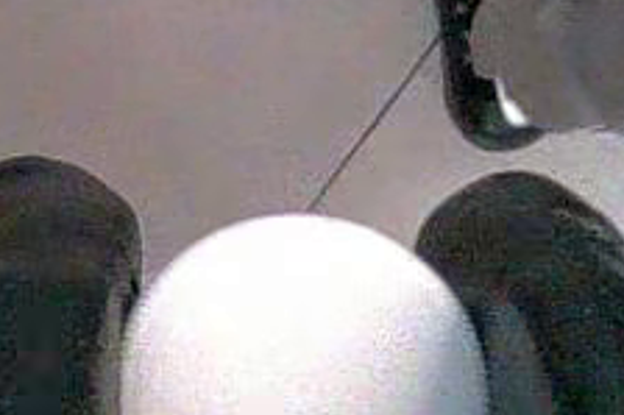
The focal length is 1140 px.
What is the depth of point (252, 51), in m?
0.612
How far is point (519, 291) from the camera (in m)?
0.082
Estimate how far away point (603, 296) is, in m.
0.077
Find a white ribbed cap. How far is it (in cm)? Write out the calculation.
Pixel: (302, 369)
Endpoints: (123, 413), (486, 413)
Size in the image = 486 - 123 = 363 px
Real size ≈ 2.6 cm
Distance = focal length * real size / size in the image = 1140 * 2.6 / 363 = 8.2 cm
